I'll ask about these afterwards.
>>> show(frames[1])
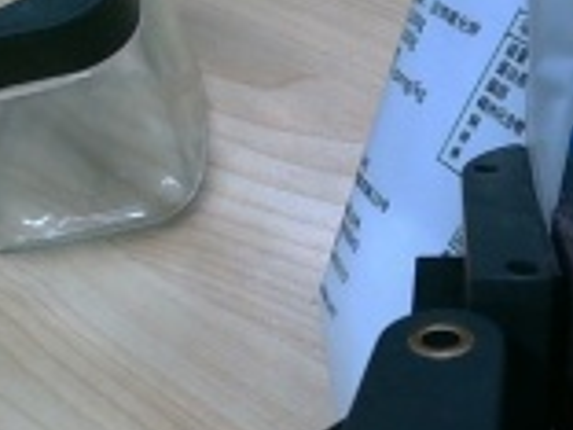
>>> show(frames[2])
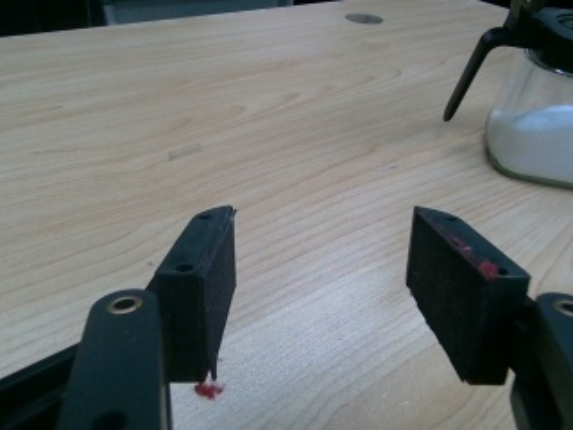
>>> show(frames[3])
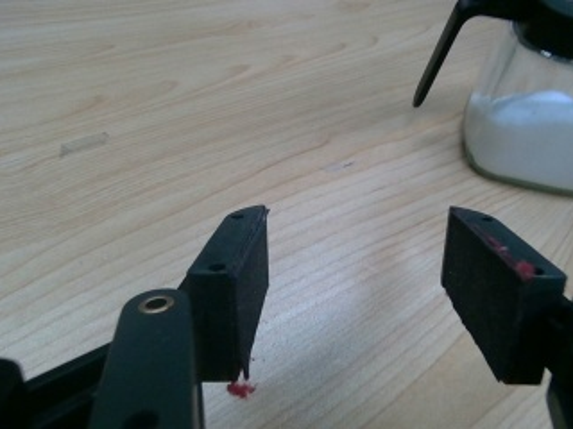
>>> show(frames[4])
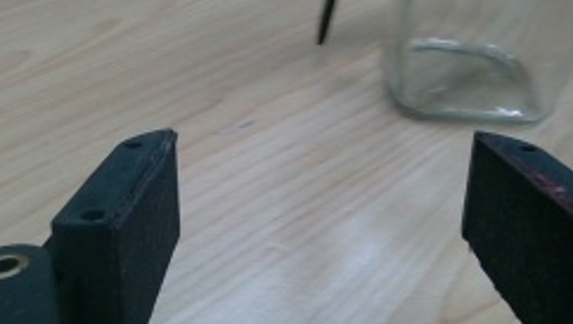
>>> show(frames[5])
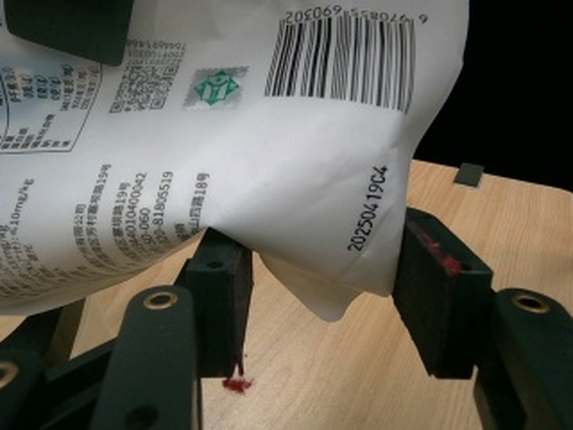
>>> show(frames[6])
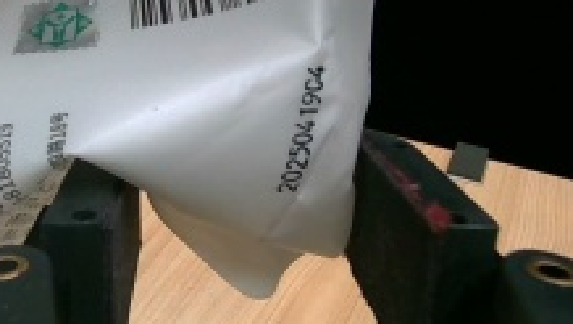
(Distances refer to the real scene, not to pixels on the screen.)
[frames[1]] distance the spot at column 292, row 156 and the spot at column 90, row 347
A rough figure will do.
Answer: Roughly 80 mm.
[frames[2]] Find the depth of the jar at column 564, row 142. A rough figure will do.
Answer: 218 mm.
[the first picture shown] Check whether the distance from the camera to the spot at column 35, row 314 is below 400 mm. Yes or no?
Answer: Yes.
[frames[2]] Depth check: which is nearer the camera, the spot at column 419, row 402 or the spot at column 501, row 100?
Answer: That would be the spot at column 419, row 402.
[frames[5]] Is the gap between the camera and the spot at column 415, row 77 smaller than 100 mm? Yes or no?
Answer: Yes.
